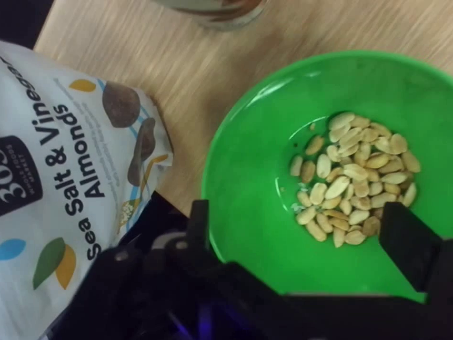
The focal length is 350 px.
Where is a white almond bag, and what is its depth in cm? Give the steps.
Position in the image: (47, 167)
Edges: (50, 62), (50, 324)
Size in the image = 324 - 62 = 262 px
Real size ~ 12.9 cm
Depth = focal length * real size / size in the image = 350 * 12.9 / 262 = 17.2 cm
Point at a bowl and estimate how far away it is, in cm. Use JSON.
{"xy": [252, 167], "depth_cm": 24.0}
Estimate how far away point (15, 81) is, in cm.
16.2
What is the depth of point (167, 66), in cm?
25.4
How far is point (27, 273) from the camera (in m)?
0.149
